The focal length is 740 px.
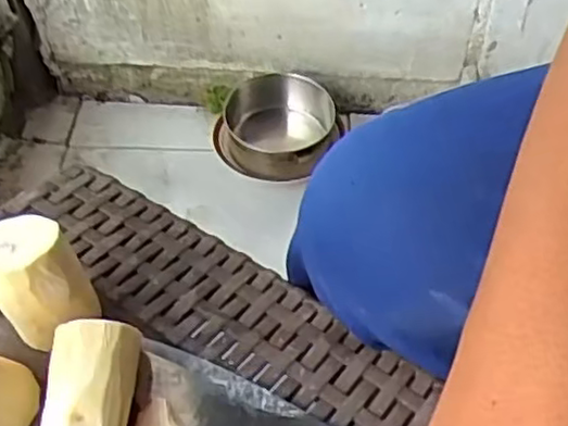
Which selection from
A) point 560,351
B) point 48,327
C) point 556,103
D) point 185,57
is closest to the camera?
point 560,351

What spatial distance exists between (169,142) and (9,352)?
2.421 feet

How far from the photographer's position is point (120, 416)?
294mm

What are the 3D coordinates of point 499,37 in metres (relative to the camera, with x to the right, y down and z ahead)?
(0.297, -0.243, 1.016)

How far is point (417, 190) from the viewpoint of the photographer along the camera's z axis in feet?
0.91

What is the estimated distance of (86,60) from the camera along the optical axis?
1.08 meters

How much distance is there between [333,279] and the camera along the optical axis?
305mm

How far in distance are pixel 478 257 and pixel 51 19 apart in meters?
0.90

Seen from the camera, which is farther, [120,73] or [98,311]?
[120,73]

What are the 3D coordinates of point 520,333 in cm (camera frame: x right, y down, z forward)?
(6.0, 3.0, 18.6)

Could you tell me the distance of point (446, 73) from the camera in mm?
1076

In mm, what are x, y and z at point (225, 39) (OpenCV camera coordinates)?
(-82, -243, 1051)

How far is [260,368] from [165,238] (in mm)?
89

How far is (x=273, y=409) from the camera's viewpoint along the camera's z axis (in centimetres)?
32.0

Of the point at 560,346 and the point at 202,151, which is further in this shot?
the point at 202,151

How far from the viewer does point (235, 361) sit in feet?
1.11

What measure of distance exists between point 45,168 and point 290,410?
2.597 feet

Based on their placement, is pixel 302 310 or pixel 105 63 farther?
pixel 105 63

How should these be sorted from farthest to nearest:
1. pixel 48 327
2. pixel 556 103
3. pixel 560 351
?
pixel 48 327
pixel 556 103
pixel 560 351

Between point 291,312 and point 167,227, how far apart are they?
3.19 inches

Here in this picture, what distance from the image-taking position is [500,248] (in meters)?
0.21

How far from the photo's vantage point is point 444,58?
1.05 m

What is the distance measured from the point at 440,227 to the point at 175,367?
0.13 m
